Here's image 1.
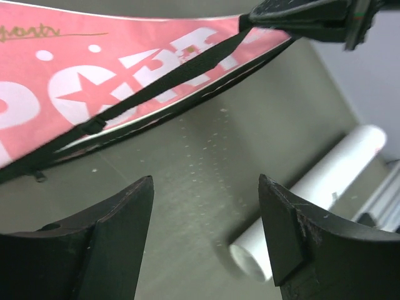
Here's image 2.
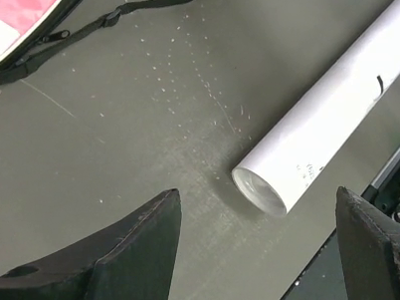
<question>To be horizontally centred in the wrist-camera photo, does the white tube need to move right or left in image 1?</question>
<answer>left</answer>
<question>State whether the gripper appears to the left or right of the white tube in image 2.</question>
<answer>left</answer>
